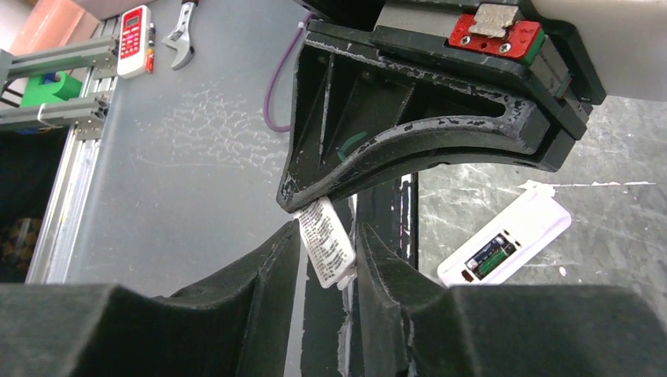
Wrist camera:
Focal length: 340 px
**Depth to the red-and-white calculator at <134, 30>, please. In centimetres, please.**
59 cm

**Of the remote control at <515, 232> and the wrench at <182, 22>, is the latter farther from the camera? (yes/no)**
yes

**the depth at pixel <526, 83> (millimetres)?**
74 mm

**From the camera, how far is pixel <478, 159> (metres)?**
0.12 m

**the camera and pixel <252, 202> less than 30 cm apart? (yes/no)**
no

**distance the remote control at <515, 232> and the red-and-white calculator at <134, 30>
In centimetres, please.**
67 cm

